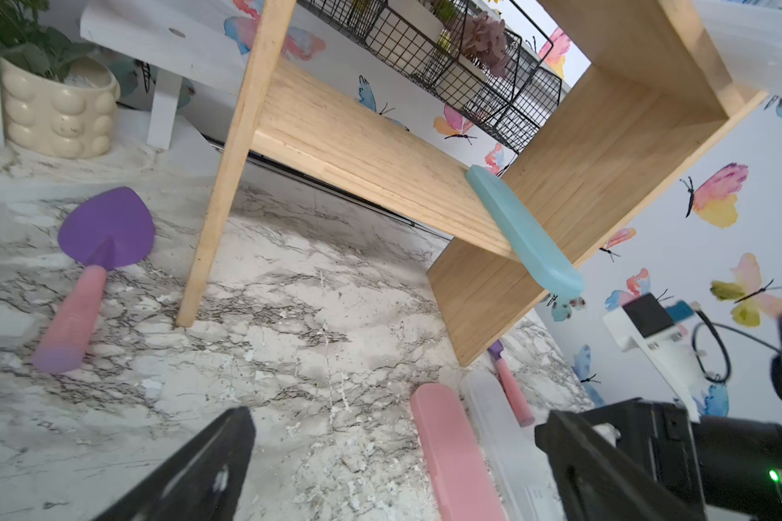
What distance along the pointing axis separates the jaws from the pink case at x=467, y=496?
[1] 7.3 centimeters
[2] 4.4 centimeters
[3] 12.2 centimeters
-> 3
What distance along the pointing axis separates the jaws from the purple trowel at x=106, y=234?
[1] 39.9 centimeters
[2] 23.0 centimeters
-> 2
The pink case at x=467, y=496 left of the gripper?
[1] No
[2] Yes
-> 1
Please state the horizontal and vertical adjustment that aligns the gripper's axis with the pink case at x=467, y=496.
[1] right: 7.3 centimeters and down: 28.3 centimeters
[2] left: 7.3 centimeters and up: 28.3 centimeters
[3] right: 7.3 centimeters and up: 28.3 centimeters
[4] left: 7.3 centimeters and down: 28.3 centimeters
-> 1
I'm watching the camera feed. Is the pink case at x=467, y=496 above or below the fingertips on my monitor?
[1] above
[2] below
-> 2
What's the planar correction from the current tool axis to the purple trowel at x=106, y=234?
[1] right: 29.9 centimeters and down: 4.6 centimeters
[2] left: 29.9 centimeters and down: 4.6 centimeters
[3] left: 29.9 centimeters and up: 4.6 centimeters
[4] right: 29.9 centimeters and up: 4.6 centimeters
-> 2
